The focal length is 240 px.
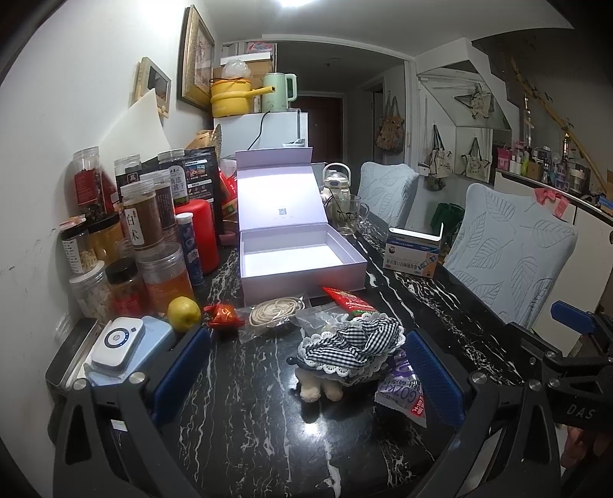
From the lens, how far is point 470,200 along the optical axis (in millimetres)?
647

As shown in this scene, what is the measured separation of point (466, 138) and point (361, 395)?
279.4cm

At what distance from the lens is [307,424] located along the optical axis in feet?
0.670

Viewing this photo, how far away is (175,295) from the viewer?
339 millimetres

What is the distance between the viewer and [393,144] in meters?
2.142

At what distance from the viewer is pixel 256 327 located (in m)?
0.329

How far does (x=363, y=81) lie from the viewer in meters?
2.524

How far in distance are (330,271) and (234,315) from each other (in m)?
0.176

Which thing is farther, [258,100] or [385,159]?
[385,159]

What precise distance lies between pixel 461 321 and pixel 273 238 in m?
0.456

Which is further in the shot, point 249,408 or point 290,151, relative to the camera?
point 290,151

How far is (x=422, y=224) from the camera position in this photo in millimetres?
2277

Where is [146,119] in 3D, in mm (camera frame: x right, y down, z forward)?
(-449, -393, 464)

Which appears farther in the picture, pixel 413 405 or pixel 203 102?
pixel 203 102

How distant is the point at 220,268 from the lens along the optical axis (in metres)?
0.513

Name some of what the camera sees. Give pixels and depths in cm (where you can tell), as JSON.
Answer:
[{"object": "yellow-green apple", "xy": [183, 313], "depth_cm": 30.3}, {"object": "red sachet", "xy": [222, 316], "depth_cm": 32.1}, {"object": "purple-and-white snack packet", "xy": [402, 390], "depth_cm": 18.6}, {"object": "open lilac gift box", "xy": [298, 254], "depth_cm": 56.1}, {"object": "clear bag", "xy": [274, 312]}]

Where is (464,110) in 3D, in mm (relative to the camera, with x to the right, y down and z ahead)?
(1736, -1620, 1733)

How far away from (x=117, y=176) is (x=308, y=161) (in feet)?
1.747
